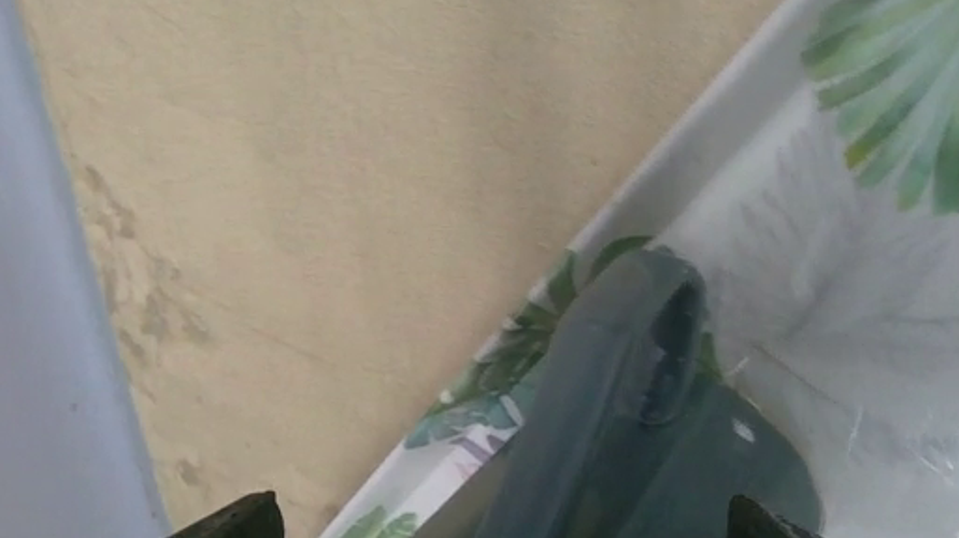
In the photo, the arched handle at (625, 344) is found to the right of the gripper.
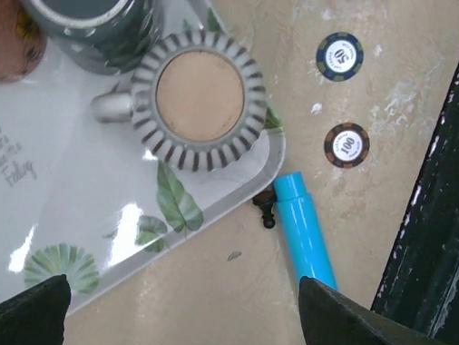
In the photo, the dark grey mug at (103, 31) is found to the left of the gripper.
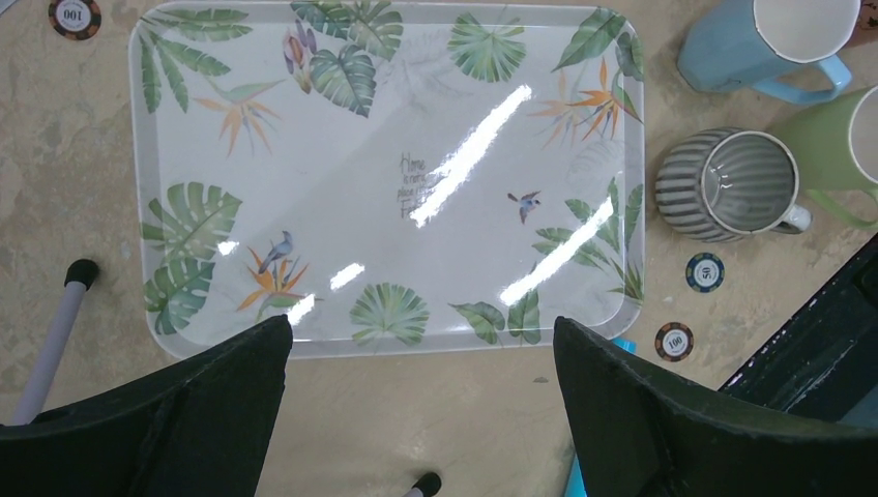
In the photo, the pale blue mug at (757, 38) is found to the right of the gripper.
